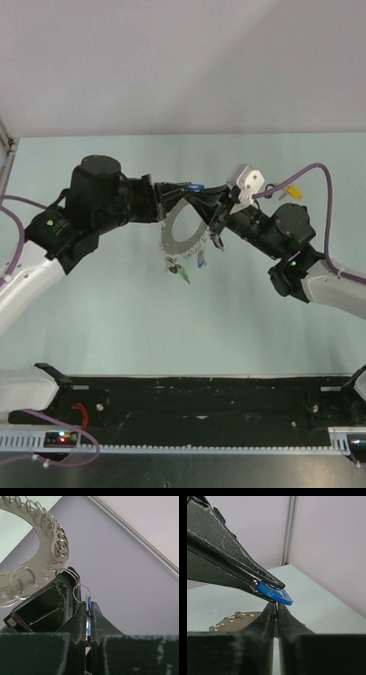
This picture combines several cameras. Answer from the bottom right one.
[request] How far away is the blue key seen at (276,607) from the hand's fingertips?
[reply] 2.6 centimeters.
